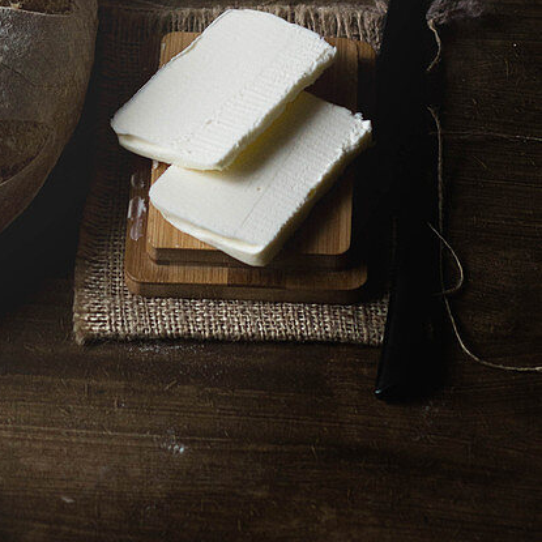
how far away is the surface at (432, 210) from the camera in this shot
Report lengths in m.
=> ~0.879 m
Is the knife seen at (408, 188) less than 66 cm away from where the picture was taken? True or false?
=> false
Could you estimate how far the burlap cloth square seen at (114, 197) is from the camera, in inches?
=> ~35.1 in
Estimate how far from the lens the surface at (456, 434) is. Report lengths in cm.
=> ~82.1 cm
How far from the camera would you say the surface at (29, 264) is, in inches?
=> ~34.7 in
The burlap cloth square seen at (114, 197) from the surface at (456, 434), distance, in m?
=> ~0.181 m
